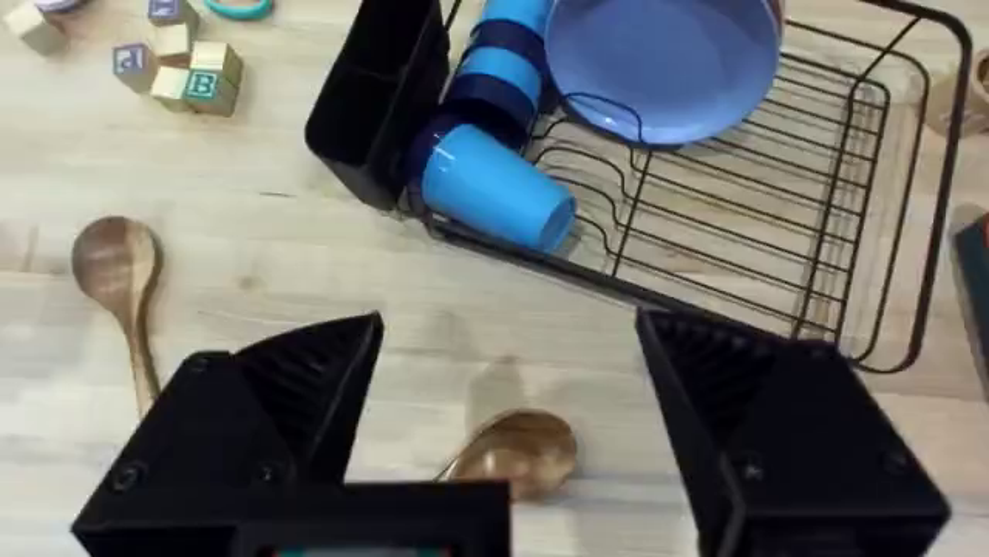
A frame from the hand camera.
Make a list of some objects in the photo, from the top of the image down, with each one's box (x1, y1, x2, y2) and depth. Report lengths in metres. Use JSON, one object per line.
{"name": "blue plate", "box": [545, 0, 780, 145], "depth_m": 0.467}
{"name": "black dish rack", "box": [397, 0, 972, 373], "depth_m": 0.509}
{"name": "black utensil holder", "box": [304, 0, 450, 210], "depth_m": 0.471}
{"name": "blue plastic cup", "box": [465, 20, 547, 79], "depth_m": 0.449}
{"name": "wooden letter block", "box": [153, 23, 193, 67], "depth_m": 0.522}
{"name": "wooden letter block", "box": [190, 40, 243, 88], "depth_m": 0.518}
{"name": "wooden letter block", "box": [113, 43, 158, 93], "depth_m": 0.517}
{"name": "blue plastic cup", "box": [444, 46, 544, 149], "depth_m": 0.434}
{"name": "wooden letter block", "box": [151, 67, 193, 111], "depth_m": 0.513}
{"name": "wooden letter block", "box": [184, 70, 238, 116], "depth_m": 0.509}
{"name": "blue plastic cup", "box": [410, 114, 576, 252], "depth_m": 0.415}
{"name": "wooden spoon", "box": [73, 217, 161, 416], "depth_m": 0.495}
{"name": "wooden spoon", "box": [436, 410, 576, 501], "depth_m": 0.436}

